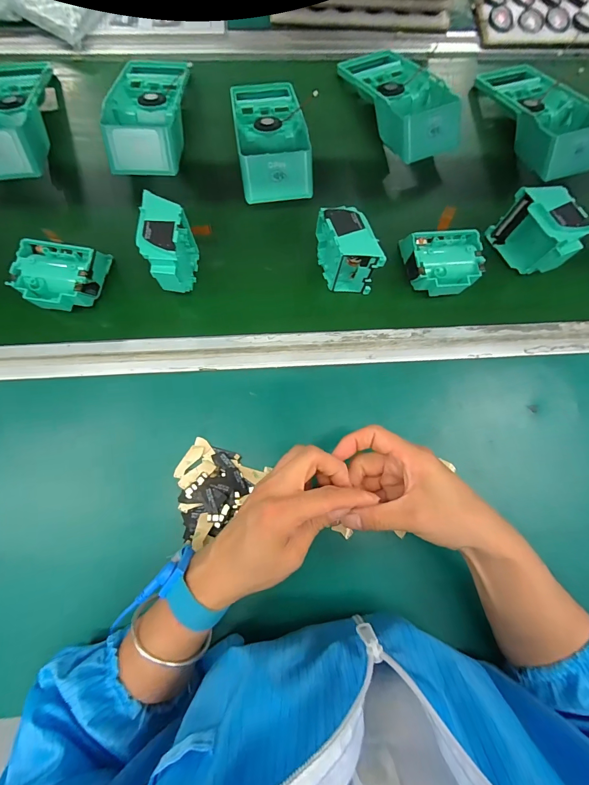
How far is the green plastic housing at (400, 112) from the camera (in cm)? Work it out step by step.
Edges: (374, 52), (441, 154)
Real size: about 15.4 cm
Apparent size = sqrt((441 - 374)^2 + (154 - 52)^2) = 122 px
Focal length: about 350 px
Distance = focal length * real size / apparent size = 350 * 15.4 / 122 = 44.2 cm
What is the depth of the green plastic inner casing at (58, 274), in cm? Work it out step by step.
Edges: (13, 260), (102, 290)
Real size: about 10.1 cm
Apparent size = sqrt((102 - 13)^2 + (290 - 260)^2) = 94 px
Distance = focal length * real size / apparent size = 350 * 10.1 / 94 = 37.6 cm
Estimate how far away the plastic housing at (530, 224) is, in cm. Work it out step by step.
Edges: (502, 259), (574, 198)
Real size: about 10.4 cm
Apparent size = sqrt((574 - 502)^2 + (259 - 198)^2) = 94 px
Distance = focal length * real size / apparent size = 350 * 10.4 / 94 = 38.7 cm
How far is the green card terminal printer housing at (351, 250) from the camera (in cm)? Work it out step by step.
Edges: (351, 207), (351, 293)
Real size: about 9.2 cm
Apparent size = 293 - 207 = 86 px
Distance = focal length * real size / apparent size = 350 * 9.2 / 86 = 37.4 cm
